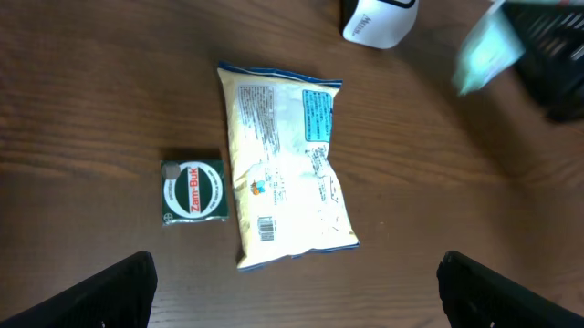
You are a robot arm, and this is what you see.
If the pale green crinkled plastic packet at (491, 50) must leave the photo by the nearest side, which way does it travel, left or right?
right
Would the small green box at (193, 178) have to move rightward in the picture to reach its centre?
yes
